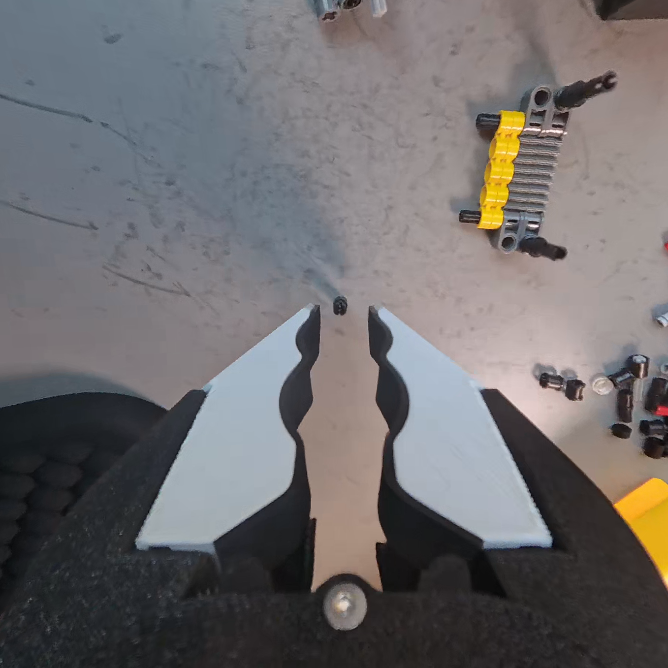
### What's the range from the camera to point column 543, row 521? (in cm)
~6.3 cm.

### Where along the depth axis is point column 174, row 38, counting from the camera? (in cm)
~13.8 cm.

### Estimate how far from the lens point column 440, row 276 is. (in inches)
~6.5 in.

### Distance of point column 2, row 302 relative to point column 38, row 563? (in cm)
~14.9 cm.

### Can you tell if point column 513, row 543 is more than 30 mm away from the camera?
Yes.

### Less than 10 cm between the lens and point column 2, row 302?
No.

